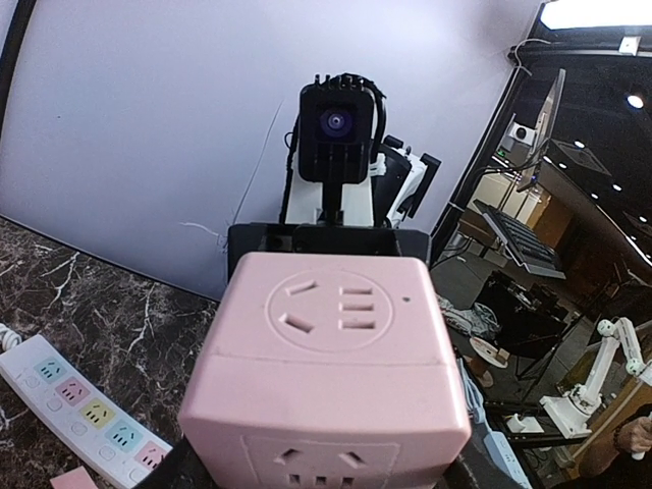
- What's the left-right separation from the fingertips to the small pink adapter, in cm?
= left 0.1
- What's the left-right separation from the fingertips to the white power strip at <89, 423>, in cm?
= left 25.5
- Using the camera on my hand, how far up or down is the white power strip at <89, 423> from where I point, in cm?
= down 21.1
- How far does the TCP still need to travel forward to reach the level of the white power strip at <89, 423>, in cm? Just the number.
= 12.5
